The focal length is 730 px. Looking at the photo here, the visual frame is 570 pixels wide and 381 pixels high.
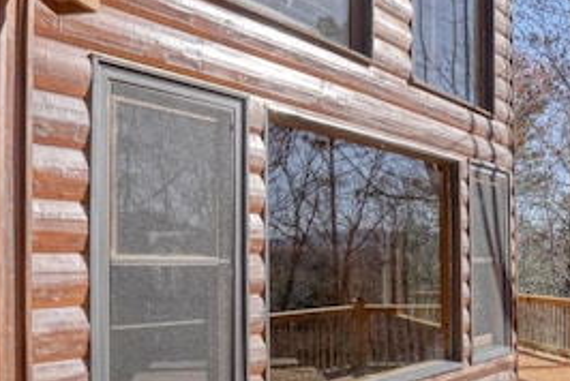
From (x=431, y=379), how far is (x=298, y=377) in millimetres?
1632

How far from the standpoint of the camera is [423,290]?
582cm

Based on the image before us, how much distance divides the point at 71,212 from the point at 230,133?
2.98 ft

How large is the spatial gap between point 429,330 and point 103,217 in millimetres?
3374

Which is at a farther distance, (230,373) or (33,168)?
(230,373)

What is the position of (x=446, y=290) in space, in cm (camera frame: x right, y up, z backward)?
(121, -74, -527)

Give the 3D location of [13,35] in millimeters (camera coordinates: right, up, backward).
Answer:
(-895, 508, -2575)

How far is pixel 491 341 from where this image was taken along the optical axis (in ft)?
18.8

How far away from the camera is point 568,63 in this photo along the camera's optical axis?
16.7m

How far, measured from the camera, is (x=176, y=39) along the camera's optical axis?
3195mm

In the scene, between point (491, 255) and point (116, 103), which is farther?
point (491, 255)

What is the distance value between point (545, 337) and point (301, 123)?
825cm

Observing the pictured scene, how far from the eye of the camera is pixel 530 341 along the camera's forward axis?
36.8 feet

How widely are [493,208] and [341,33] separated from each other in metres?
2.25

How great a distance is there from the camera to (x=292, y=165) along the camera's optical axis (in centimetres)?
678

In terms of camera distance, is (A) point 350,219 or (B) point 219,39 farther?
(A) point 350,219

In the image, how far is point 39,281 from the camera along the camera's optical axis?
2.57 metres

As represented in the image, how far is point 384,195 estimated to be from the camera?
6380 millimetres

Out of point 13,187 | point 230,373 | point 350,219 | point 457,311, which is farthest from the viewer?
point 350,219

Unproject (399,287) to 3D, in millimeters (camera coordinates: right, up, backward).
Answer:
(1060, -901, -6549)

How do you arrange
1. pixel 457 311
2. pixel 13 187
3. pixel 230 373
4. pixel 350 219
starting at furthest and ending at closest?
1. pixel 350 219
2. pixel 457 311
3. pixel 230 373
4. pixel 13 187

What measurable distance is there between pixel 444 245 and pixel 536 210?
12559 mm

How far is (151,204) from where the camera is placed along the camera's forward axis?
3039 millimetres
